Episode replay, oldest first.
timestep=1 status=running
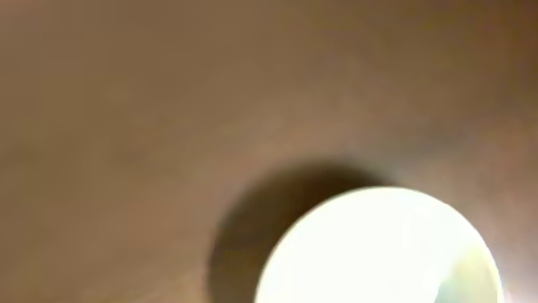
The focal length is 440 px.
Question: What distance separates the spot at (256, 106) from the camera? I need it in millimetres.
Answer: 386

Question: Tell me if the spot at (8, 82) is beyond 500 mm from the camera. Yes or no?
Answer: no

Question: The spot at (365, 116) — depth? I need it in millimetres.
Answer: 406

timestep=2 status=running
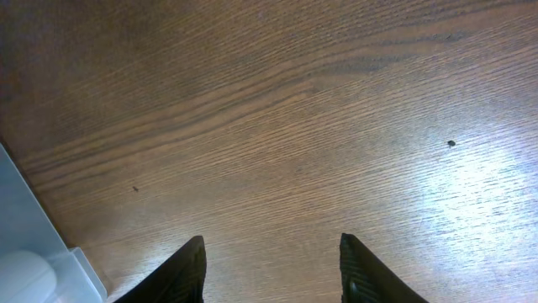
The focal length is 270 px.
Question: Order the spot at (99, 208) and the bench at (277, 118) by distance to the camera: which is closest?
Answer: bench at (277, 118)

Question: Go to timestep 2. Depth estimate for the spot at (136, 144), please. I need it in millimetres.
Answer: 231

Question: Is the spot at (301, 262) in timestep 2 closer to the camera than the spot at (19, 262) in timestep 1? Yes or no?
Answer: yes

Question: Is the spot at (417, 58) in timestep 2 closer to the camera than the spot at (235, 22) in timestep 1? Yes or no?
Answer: yes

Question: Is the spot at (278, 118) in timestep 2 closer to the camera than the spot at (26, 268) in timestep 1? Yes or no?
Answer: yes

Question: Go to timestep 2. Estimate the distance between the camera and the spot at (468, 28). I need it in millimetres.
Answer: 171

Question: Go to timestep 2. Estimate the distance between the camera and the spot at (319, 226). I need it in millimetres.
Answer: 229

